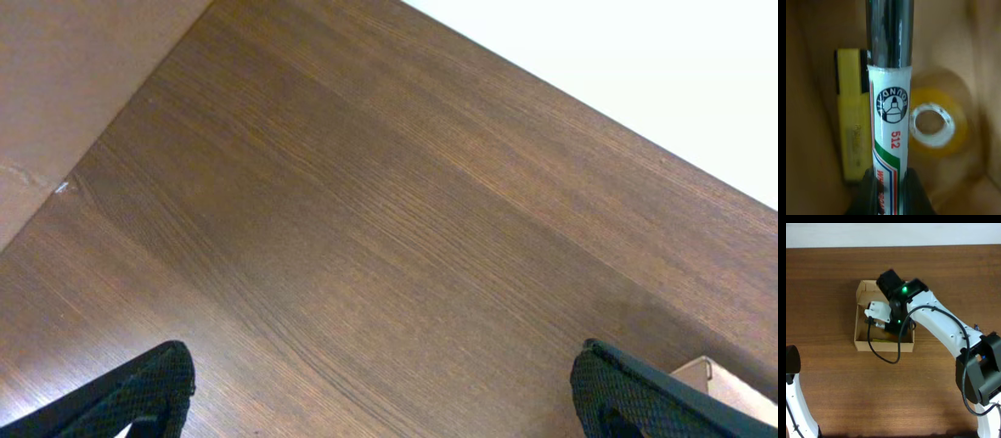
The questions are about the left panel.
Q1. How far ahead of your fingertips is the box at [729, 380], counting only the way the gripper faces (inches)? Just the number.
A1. 7.2

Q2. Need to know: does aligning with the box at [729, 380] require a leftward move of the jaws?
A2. Nope

